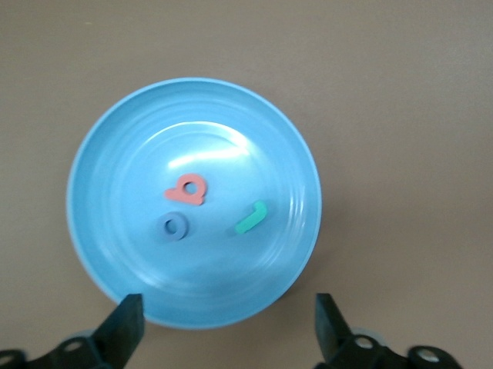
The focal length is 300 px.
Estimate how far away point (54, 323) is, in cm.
25.7
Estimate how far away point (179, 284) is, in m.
0.254
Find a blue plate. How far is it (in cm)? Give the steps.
Location: (115, 153)
Endpoints: (80, 146), (308, 259)
Apparent size = √((308 - 80)² + (259 - 146)²) = 254 px
Real size ≈ 19.9 cm
Distance from the camera = focal length · real size / apparent size = 300 · 19.9 / 254 = 23.5 cm
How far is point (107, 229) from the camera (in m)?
0.244
